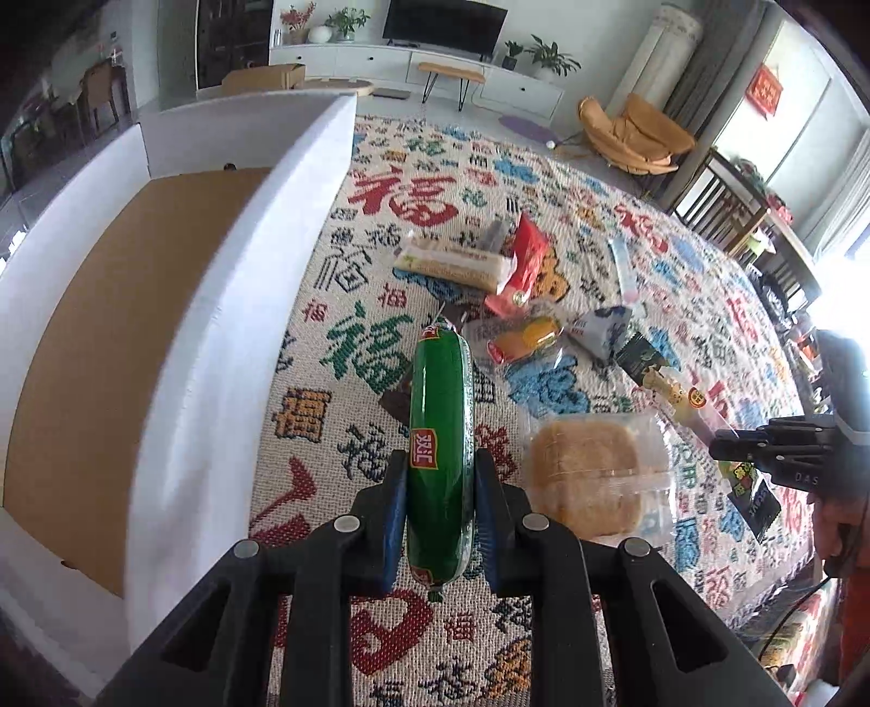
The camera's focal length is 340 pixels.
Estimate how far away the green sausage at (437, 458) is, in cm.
11.2
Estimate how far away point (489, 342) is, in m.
0.244
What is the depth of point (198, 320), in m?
0.104
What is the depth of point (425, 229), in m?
0.305
